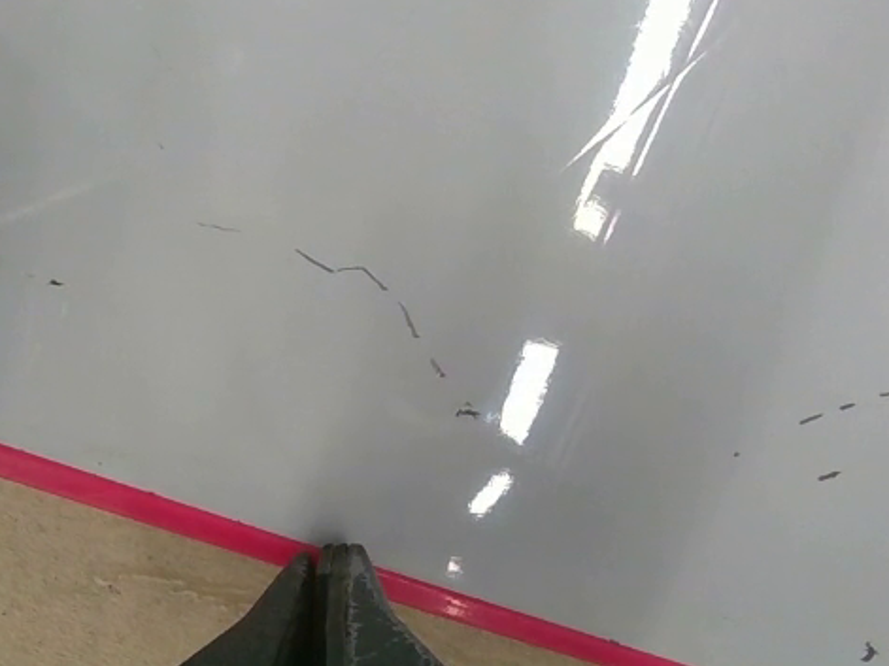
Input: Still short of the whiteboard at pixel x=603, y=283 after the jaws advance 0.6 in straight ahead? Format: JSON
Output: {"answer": true}
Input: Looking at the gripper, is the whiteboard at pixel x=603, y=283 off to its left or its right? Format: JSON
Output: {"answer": "right"}
